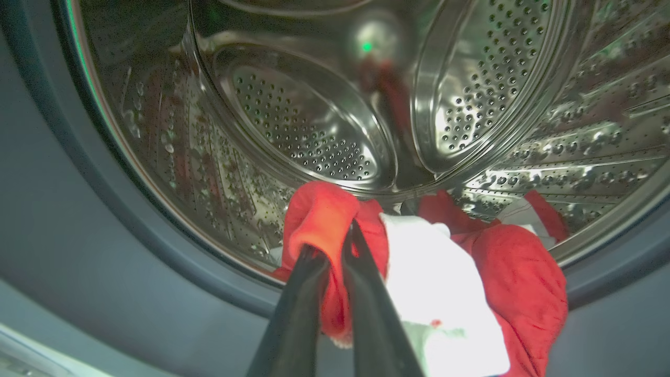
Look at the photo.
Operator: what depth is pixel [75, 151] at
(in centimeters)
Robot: Close to 13.8 cm.
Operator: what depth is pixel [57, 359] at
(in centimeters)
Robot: Close to 12.5 cm.
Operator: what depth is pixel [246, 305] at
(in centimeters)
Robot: Close to 19.0 cm.
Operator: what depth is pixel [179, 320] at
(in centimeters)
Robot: Close to 15.7 cm.
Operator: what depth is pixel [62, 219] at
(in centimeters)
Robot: Close to 12.1 cm.
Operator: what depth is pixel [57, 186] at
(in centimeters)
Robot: Close to 12.1 cm.
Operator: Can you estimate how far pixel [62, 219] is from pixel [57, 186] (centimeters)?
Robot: They're about 1.7 cm apart.
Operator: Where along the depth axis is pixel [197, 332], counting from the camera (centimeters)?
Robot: Approximately 16.1 cm.
